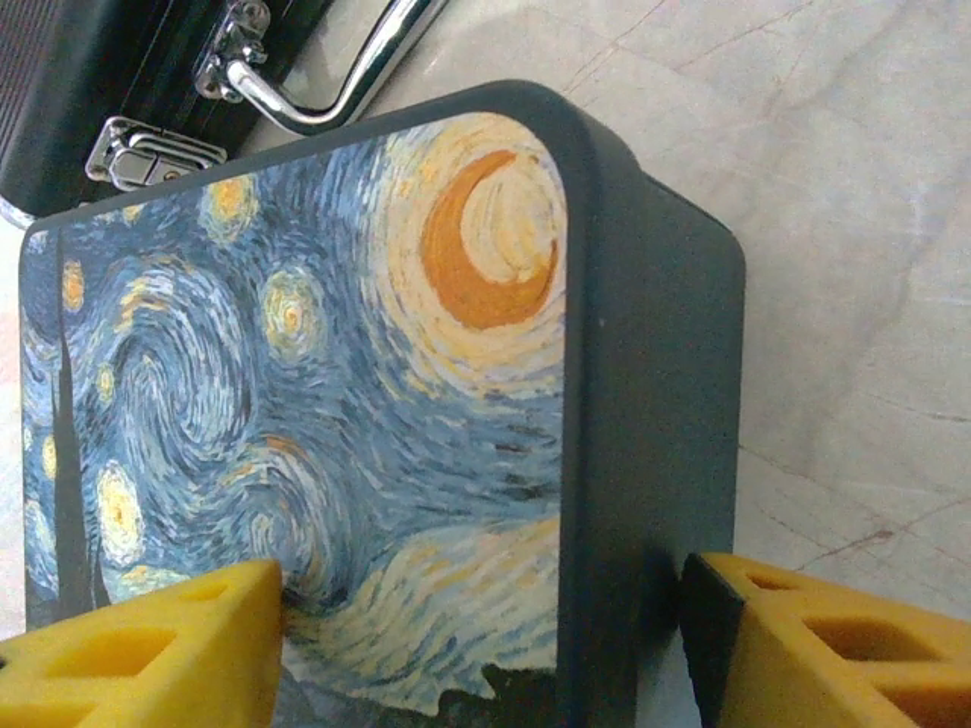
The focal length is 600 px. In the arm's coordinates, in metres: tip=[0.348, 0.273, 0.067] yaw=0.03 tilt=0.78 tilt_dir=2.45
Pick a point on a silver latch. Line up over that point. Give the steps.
Silver latch: pixel (137, 155)
Spot straight below the gripper: (488, 590)
Gap right in the picture ~ -0.148 m
Gap up in the picture ~ 0.107 m
Picture right, in the arm's axes = (cos(yaw), sin(yaw)) = (cos(0.03), sin(0.03)) = (1.000, 0.030)
Picture up, in the arm's axes = (-sin(yaw), cos(yaw)) = (-0.030, 1.000)
Move = gap right * picture right + gap up * picture up = -0.148 * (1.000, 0.030) + 0.107 * (-0.030, 1.000) = (-0.151, 0.103) m
New position = tip + move = (0.348, 0.273) + (-0.151, 0.103) = (0.197, 0.376) m
Distance to move = sqrt((-0.151)**2 + 0.103**2) = 0.183 m
Lined up to begin with (within 0.02 m)? 0.183 >= 0.02, so no
